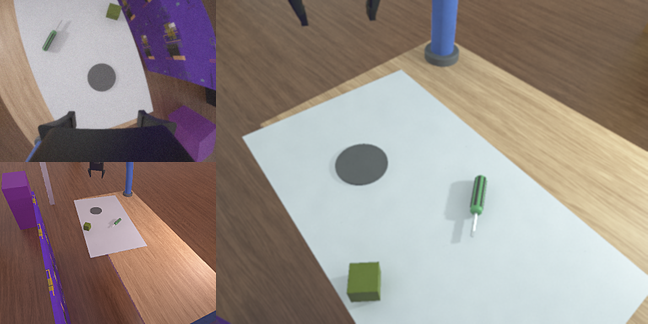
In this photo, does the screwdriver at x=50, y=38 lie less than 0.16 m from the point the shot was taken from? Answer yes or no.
no

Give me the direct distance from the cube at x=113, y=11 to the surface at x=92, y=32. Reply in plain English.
From the cube at x=113, y=11 to the surface at x=92, y=32 it is 0.101 m.

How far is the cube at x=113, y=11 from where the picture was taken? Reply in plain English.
The cube at x=113, y=11 appears at a camera distance of 0.328 m.

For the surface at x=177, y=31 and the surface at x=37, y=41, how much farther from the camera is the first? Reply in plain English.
The distance from the camera to the surface at x=177, y=31 exceeds that to the surface at x=37, y=41 by 0.112 m.

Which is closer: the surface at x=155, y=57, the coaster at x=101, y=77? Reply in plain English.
Comparing the surface at x=155, y=57 with the coaster at x=101, y=77, the nearer to the camera is the coaster at x=101, y=77.

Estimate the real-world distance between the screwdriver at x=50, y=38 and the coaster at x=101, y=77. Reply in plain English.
The straight-line distance between the screwdriver at x=50, y=38 and the coaster at x=101, y=77 is 0.220 m.

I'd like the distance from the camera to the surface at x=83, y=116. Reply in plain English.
The distance between the lens and the surface at x=83, y=116 is 0.421 m.

